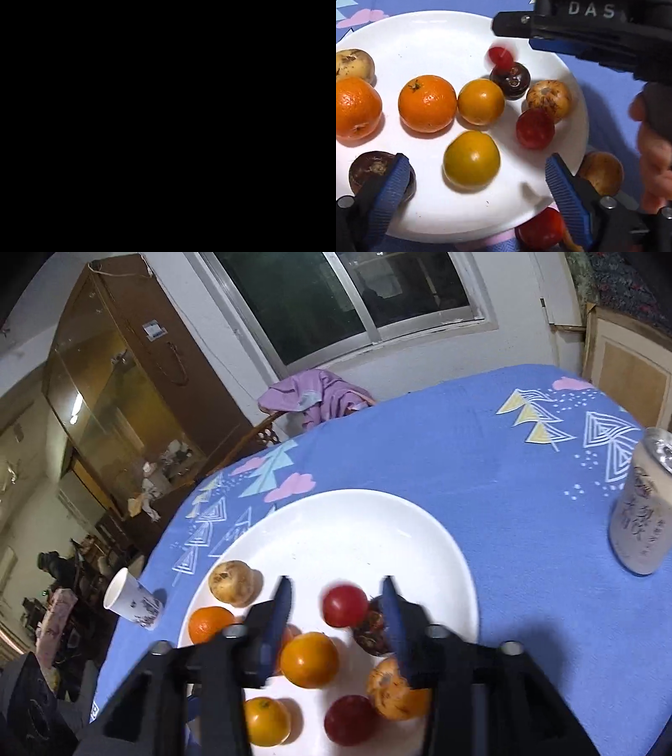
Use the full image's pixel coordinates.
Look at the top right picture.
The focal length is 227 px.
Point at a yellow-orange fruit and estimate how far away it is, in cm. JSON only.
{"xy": [471, 159], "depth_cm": 13.1}
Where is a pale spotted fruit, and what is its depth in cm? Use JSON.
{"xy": [350, 66], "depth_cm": 17.0}
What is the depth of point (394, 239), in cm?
12.4
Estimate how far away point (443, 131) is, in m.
0.185
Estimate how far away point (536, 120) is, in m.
0.166
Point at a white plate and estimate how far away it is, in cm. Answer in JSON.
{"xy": [443, 33], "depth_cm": 26.5}
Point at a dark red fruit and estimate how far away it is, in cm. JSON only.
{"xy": [535, 128], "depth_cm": 16.4}
